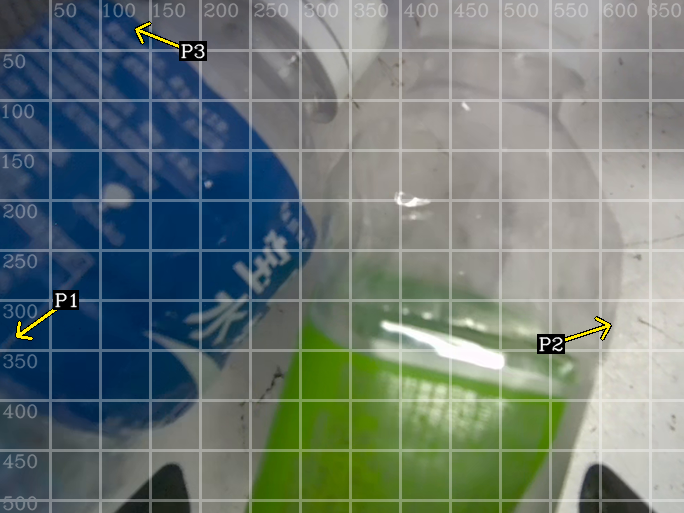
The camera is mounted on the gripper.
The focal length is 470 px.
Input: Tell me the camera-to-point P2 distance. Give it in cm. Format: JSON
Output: {"answer_cm": 12.0}
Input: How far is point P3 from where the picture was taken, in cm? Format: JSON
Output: {"answer_cm": 7.3}
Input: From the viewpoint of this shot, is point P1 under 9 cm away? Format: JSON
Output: {"answer": true}
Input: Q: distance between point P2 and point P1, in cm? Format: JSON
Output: {"answer_cm": 12.5}
